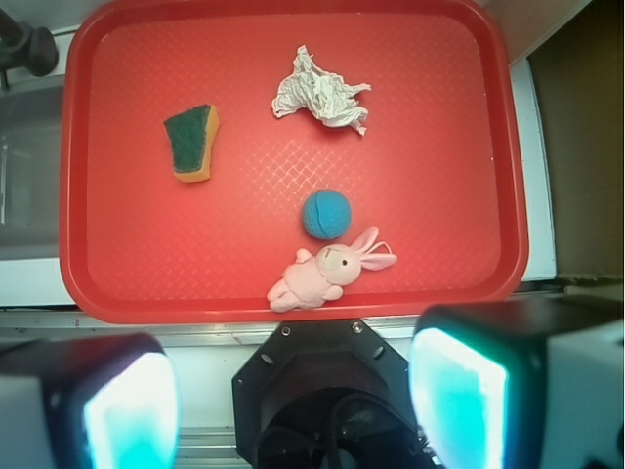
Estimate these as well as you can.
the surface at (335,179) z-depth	285mm.
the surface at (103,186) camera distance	281mm.
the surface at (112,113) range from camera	285mm.
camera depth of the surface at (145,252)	278mm.
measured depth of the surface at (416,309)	273mm.
